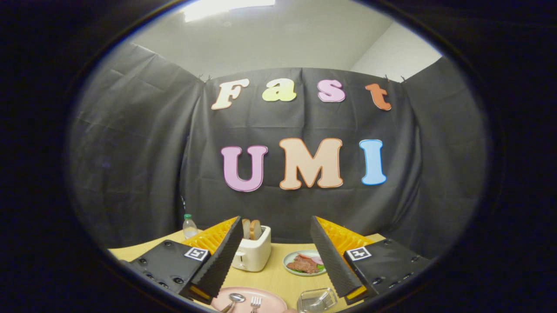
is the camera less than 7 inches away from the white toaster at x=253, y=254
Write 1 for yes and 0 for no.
0
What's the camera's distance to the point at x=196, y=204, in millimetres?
~828 millimetres
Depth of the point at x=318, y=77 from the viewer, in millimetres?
~945 millimetres
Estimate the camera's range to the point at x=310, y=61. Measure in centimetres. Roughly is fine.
~173 centimetres
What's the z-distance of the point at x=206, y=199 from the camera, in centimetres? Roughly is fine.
~83 centimetres
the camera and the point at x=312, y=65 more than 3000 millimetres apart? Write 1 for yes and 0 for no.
0
